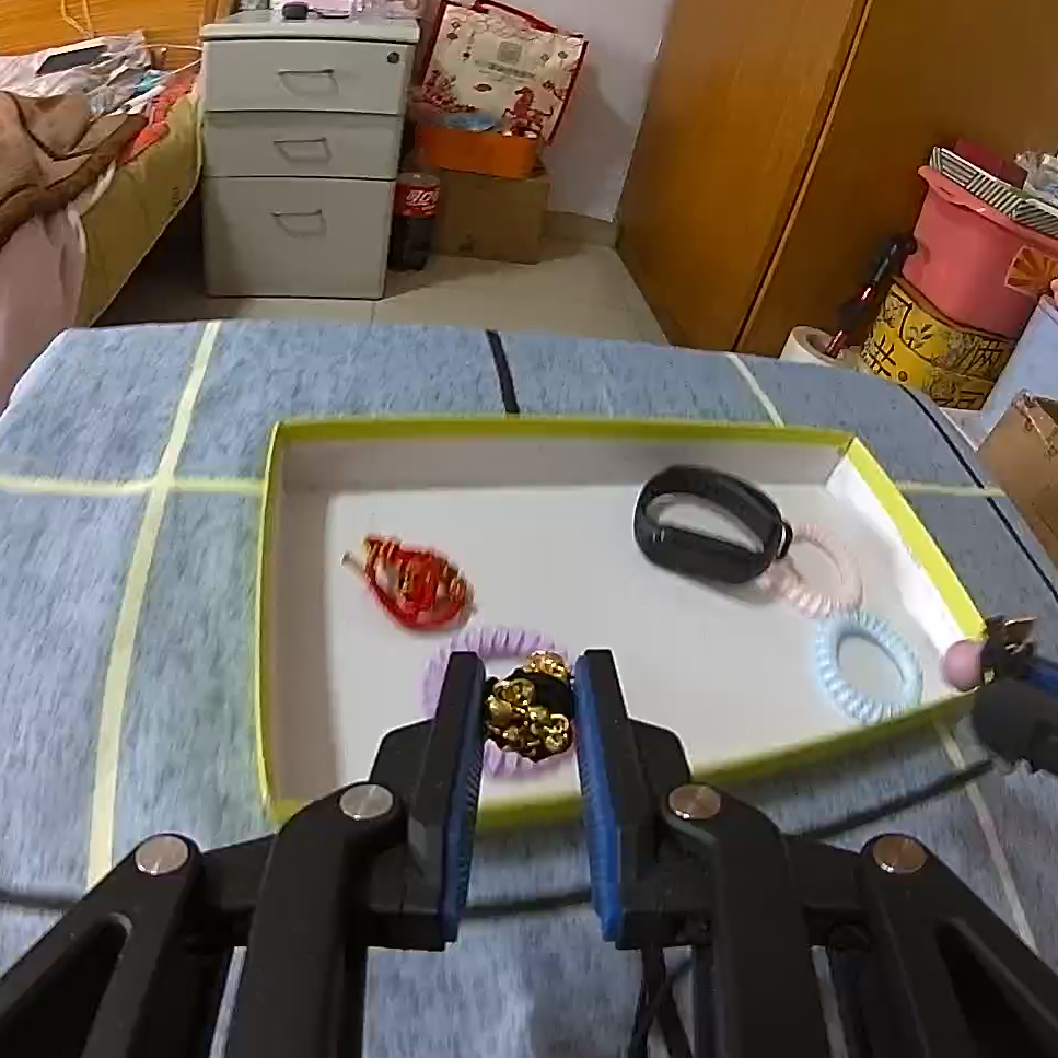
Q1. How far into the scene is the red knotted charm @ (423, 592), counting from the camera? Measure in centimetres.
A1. 22.7 centimetres from the camera.

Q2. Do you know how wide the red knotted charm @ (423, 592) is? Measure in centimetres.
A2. Approximately 2.7 centimetres.

